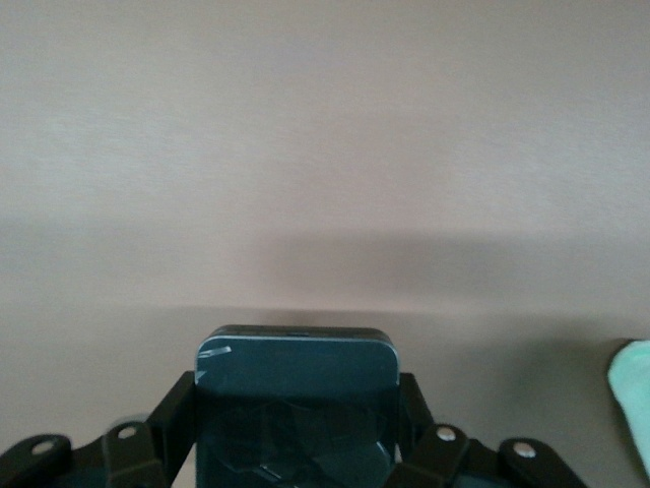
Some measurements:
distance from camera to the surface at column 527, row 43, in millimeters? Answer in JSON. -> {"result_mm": 200}
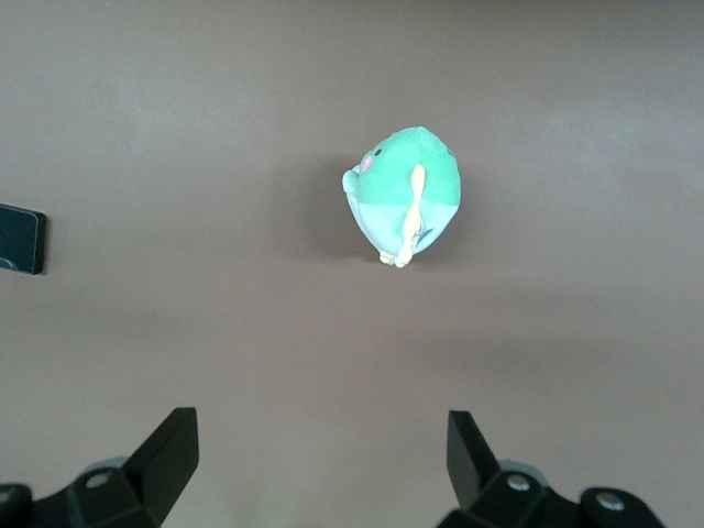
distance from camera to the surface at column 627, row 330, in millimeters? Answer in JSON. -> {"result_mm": 602}
